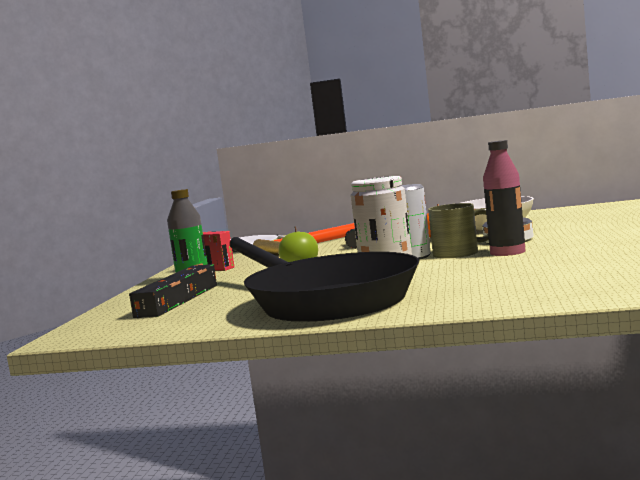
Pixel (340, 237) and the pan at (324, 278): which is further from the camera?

Pixel (340, 237).

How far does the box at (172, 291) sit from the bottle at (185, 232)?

0.21 m.

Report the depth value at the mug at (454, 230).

1.20 m.

